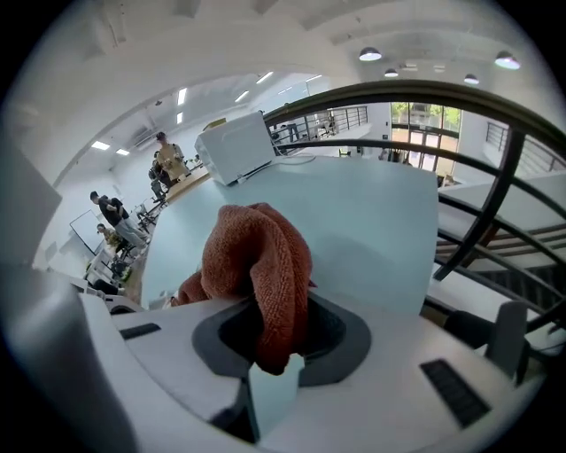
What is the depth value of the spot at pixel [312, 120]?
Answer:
323.5 cm
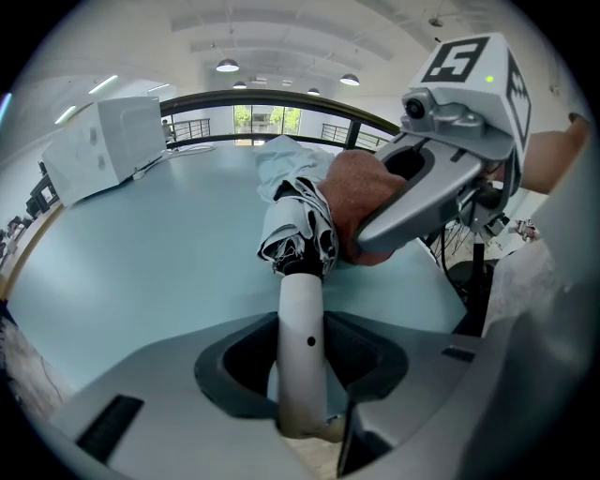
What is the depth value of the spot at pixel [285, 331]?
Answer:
8.3 cm
